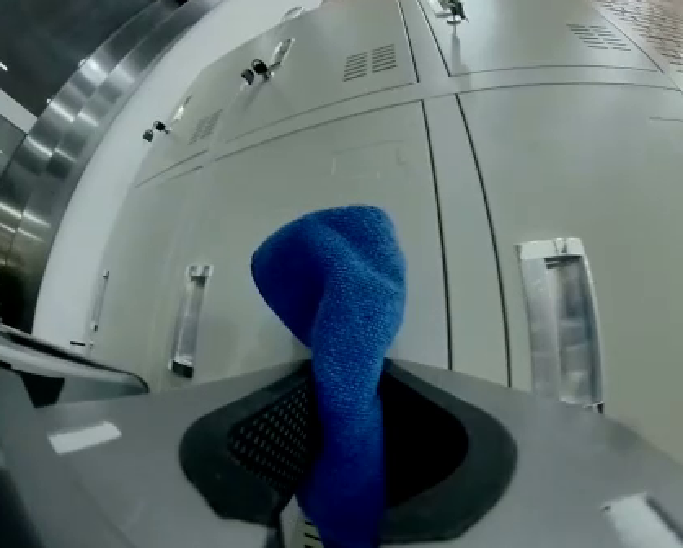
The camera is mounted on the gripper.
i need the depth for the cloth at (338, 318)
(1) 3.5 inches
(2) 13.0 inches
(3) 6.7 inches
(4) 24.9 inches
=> (1) 3.5 inches
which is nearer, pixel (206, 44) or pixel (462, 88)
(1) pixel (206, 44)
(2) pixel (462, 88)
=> (2) pixel (462, 88)
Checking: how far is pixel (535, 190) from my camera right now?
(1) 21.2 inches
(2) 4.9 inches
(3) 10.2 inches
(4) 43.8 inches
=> (2) 4.9 inches
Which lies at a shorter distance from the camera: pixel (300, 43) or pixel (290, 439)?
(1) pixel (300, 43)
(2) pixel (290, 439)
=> (2) pixel (290, 439)
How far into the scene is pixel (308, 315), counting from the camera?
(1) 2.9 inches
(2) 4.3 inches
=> (2) 4.3 inches
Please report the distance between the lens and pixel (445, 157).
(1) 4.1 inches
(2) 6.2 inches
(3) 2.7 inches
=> (2) 6.2 inches
